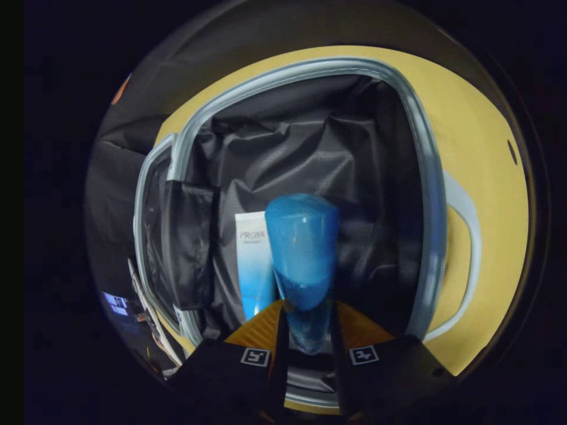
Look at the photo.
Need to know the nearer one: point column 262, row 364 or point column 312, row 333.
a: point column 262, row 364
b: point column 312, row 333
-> a
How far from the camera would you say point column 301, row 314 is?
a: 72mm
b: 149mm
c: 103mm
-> c
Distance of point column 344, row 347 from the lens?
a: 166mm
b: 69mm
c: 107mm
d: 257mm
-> b
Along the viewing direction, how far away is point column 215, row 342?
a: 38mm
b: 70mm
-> b
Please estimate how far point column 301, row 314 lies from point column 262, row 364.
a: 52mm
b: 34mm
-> a
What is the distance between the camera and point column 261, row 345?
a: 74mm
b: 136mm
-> a
